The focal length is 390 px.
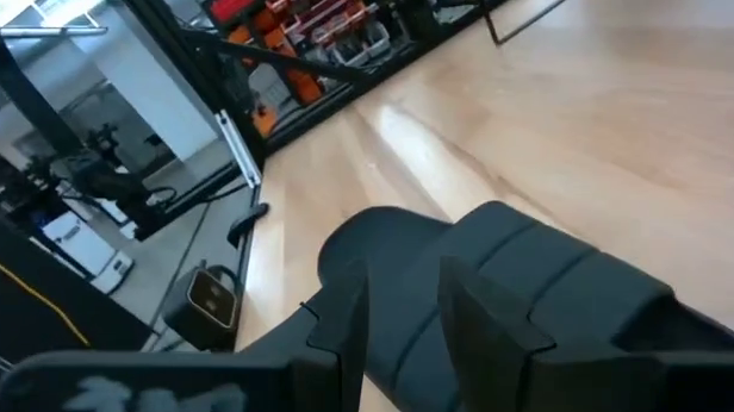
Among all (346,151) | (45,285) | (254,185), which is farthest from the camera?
(45,285)

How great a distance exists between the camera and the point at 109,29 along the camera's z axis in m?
4.875

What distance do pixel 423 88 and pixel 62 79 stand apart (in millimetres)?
5781

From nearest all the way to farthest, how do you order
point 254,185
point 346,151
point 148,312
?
point 346,151, point 254,185, point 148,312

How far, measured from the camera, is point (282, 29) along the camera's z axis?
2.193 metres

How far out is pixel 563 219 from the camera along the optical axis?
205 millimetres

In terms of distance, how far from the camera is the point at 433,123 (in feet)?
1.336

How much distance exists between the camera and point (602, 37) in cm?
34.9

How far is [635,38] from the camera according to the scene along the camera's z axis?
1.034 feet

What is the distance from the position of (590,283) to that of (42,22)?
567.7cm

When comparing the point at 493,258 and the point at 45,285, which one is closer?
the point at 493,258

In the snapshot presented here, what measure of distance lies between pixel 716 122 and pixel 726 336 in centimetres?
15.0

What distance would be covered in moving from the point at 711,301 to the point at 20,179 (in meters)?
3.533

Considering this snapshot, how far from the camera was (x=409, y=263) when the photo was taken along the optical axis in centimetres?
19.2

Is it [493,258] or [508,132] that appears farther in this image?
[508,132]

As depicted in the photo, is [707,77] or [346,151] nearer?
[707,77]

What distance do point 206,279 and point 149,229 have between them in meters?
0.457

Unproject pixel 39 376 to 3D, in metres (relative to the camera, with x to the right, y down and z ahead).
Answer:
(-0.030, 0.016, 0.034)

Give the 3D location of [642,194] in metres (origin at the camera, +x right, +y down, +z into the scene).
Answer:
(0.137, -0.006, 0.190)

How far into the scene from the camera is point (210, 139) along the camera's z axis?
222.71 inches

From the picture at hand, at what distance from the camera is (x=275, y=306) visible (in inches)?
11.49

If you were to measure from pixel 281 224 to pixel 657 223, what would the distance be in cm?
32.6

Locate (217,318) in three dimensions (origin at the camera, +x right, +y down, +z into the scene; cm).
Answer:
(-10.9, 8.2, 28.0)
